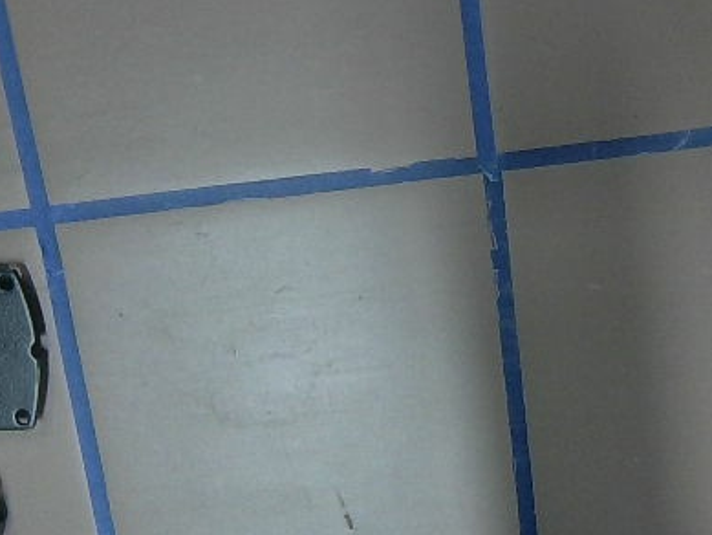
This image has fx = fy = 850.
- d(the surface at (387, 30), the surface at (575, 138)): 11.3 cm
- point-to-point distance the surface at (88, 495)–the surface at (172, 134): 21.0 cm
- depth reading for the surface at (575, 138): 44.2 cm
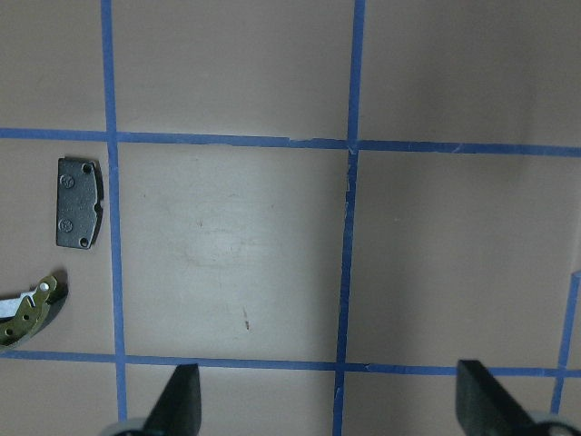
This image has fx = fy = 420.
- d(the surface at (344, 283), the surface at (92, 308)): 27.0 cm
- point-to-point distance the surface at (303, 44)–the surface at (527, 232): 29.4 cm
- depth reading for the surface at (25, 26): 40.0 cm
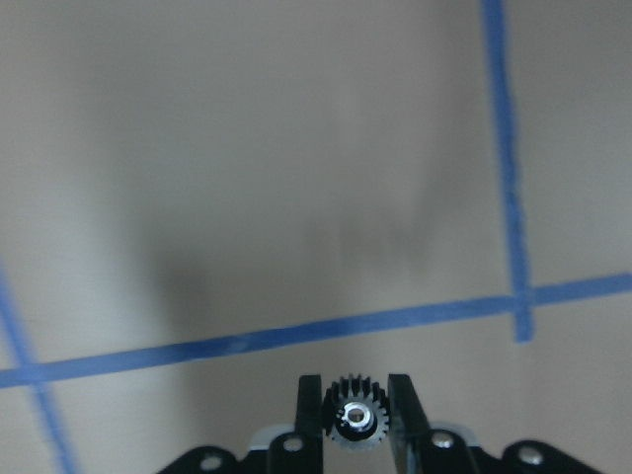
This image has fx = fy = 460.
- d(the surface at (580, 368), the surface at (435, 41)): 16.7 cm
- point-to-point distance the surface at (387, 289)–the surface at (150, 91): 13.2 cm
- depth reading for the surface at (523, 289): 21.1 cm
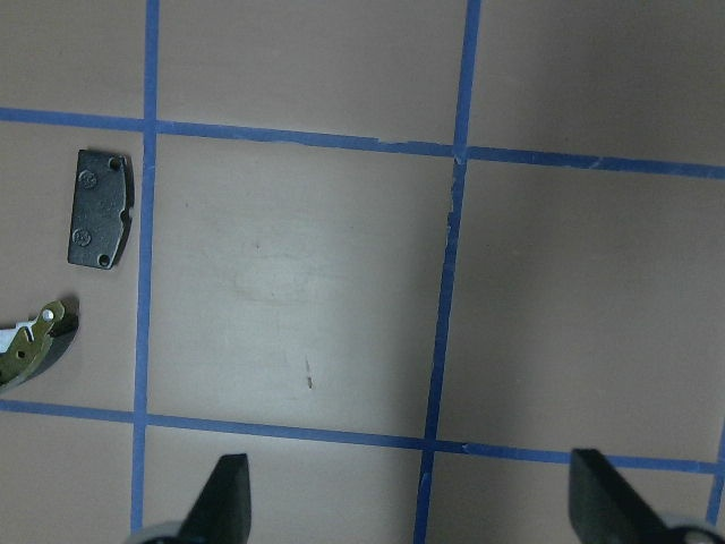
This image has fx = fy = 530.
- d(the surface at (120, 379), the surface at (87, 107)): 21.7 cm
- point-to-point distance the surface at (222, 82)–the surface at (273, 309): 17.9 cm
- depth reading for the surface at (324, 341): 42.4 cm
